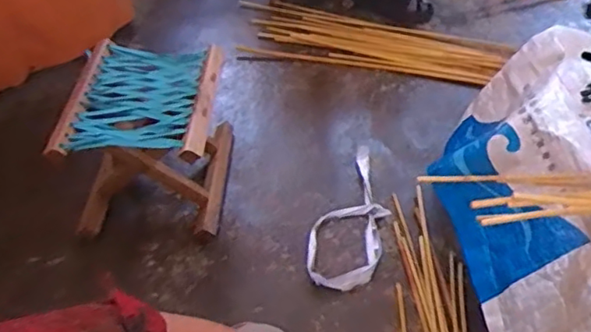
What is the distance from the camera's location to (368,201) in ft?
3.715

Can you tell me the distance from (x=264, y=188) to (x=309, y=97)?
0.935 ft

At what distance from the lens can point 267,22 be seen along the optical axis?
1557 mm

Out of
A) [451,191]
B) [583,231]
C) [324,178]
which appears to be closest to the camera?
[583,231]

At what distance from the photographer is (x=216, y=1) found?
1713 mm

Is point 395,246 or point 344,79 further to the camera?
point 344,79

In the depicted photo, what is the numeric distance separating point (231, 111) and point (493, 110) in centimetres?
55.0

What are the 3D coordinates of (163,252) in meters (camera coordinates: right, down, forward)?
(-0.237, 0.156, 1.065)

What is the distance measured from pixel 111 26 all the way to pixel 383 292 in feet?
3.459

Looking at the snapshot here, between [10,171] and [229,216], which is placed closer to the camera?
[229,216]

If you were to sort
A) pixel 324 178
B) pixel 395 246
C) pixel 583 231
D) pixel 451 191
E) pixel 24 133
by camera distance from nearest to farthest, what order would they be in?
pixel 583 231, pixel 451 191, pixel 395 246, pixel 324 178, pixel 24 133

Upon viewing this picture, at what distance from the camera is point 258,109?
4.365ft

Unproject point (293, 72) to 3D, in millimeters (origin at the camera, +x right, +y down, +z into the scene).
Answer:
(-5, -225, 1422)

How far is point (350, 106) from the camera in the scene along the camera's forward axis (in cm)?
133.0

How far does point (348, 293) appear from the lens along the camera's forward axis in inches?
39.47

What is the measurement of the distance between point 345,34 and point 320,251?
2.178 ft

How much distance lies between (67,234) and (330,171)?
518 millimetres

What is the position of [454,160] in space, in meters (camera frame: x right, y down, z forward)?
(0.258, -0.010, 0.967)

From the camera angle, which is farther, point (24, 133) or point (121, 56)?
point (24, 133)

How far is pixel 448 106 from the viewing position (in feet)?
4.245

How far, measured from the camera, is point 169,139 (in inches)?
37.33

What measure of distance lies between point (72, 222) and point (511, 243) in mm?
780

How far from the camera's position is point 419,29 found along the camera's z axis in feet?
4.951
